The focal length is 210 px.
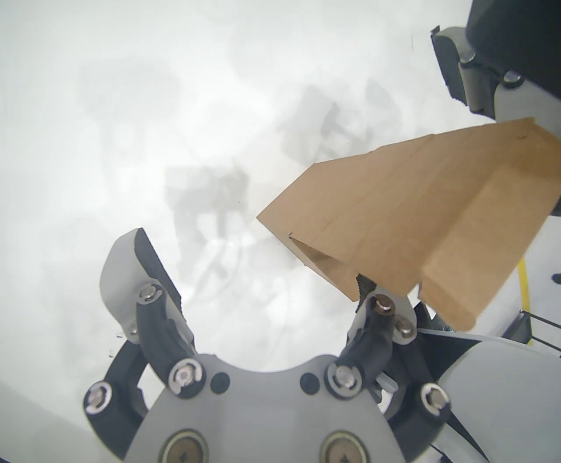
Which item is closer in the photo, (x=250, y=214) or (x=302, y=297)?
(x=250, y=214)

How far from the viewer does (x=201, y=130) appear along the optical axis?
171 millimetres

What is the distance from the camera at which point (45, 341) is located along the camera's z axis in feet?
0.55

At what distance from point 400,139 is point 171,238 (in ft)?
0.87

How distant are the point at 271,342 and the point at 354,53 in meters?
0.32

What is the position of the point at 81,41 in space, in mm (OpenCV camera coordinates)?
(-135, -140, 132)

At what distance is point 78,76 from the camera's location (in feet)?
0.45

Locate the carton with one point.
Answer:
(395, 211)

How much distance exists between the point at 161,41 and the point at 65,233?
0.17 m

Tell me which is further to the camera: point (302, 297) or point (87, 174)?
point (302, 297)

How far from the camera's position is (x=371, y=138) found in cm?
22.0

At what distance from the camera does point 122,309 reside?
8.2cm

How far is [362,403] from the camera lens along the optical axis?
54 mm

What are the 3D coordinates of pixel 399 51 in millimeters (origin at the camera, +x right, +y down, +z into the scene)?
(141, -196, 208)

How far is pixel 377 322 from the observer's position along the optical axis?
7.5 centimetres

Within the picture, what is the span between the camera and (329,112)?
0.657 feet

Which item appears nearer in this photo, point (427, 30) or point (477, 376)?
point (427, 30)

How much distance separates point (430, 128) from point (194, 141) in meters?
0.27
